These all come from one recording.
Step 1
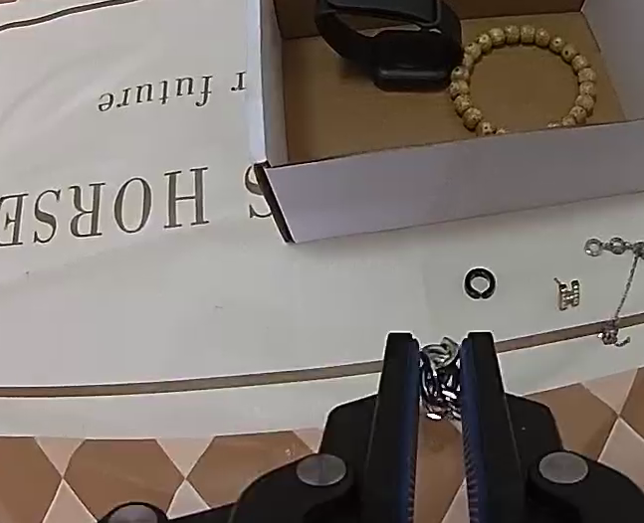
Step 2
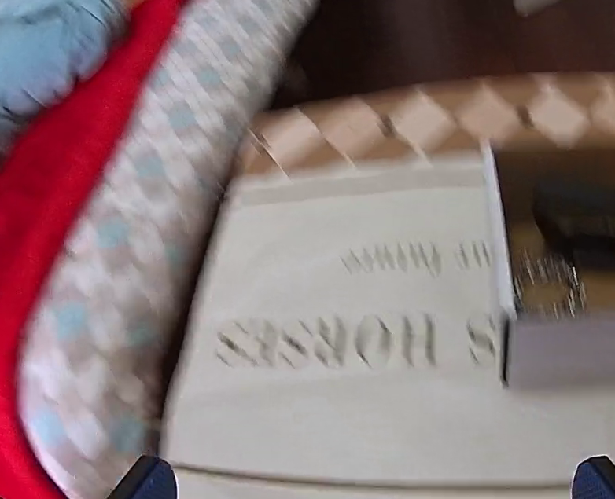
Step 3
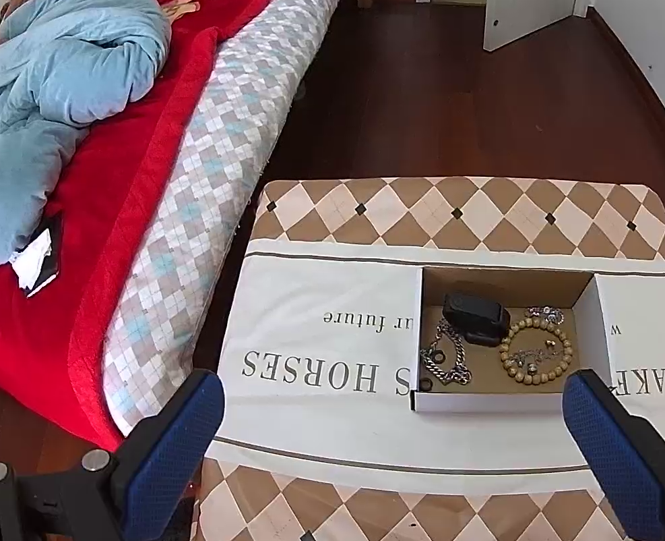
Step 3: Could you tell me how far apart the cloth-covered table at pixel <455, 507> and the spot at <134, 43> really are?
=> roughly 82.6 cm
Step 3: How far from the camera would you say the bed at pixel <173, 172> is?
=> roughly 58.3 cm
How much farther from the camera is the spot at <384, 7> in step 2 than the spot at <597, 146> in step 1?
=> 148.9 cm
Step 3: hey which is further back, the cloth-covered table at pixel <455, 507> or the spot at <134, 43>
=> the spot at <134, 43>
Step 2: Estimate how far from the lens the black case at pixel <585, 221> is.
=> roughly 24.4 cm
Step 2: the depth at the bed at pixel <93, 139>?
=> roughly 49.0 cm
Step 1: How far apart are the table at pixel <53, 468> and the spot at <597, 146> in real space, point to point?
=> roughly 27.0 cm
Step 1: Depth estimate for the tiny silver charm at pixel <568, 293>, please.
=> roughly 24.9 cm
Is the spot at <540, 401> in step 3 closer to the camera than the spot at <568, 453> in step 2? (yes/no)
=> no
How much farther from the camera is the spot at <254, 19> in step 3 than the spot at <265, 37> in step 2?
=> 14.8 cm
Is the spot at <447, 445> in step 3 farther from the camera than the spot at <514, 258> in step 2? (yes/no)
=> yes
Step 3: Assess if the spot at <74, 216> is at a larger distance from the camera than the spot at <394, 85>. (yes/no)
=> no
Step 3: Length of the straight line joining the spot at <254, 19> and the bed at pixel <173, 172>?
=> roughly 51.3 cm
